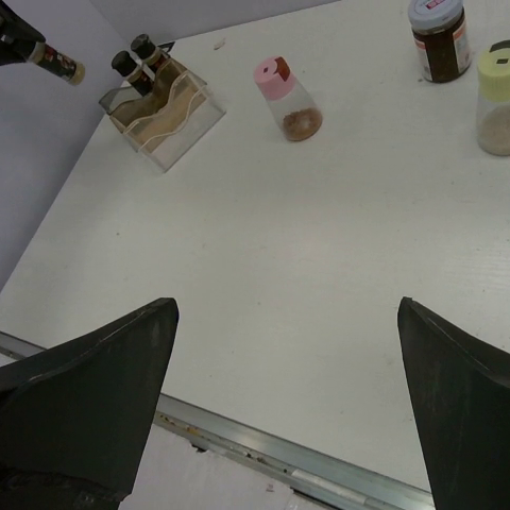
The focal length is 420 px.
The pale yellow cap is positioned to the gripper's right.
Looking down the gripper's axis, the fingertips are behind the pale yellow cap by two hundred ninety-seven millimetres.
